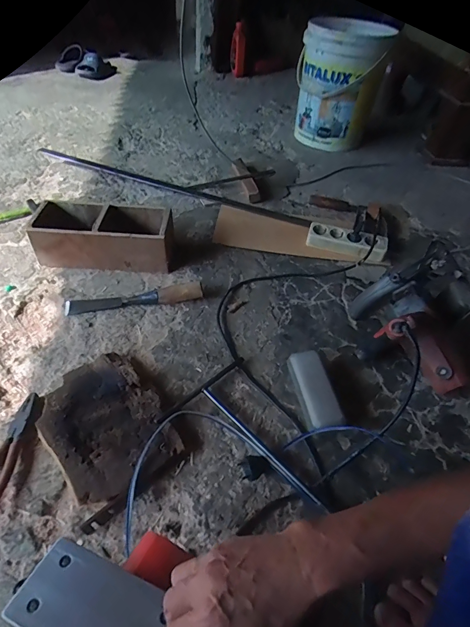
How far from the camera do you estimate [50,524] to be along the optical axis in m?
0.51

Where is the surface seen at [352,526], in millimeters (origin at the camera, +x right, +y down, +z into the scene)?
(99, 179, 315)

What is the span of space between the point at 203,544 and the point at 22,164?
1.23 metres

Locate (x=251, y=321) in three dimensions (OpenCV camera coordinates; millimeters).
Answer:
(35, 16, 784)

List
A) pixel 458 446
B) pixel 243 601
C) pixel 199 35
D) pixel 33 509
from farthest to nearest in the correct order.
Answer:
pixel 199 35
pixel 458 446
pixel 33 509
pixel 243 601

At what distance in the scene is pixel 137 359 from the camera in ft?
2.29

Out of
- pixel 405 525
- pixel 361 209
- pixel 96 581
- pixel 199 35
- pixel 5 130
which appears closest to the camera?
pixel 405 525

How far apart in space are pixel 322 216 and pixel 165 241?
49.3 centimetres

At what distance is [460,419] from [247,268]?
53.3 cm

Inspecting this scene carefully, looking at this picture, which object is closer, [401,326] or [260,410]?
[401,326]

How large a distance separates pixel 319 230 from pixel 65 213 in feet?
2.05

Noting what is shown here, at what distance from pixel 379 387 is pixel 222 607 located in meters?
0.51

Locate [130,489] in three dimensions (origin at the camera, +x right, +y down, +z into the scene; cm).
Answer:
(-14.7, 24.8, 52.7)

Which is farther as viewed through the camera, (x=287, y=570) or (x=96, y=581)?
(x=96, y=581)

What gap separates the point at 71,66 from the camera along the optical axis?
179.0 centimetres

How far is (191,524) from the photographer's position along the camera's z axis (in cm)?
52.2

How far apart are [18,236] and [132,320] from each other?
0.44 meters

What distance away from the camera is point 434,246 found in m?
0.62

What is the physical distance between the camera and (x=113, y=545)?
505 millimetres

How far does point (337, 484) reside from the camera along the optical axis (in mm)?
567

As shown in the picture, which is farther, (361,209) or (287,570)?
(361,209)

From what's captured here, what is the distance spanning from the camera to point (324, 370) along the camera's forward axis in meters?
0.67

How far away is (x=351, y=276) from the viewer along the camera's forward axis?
0.91 meters
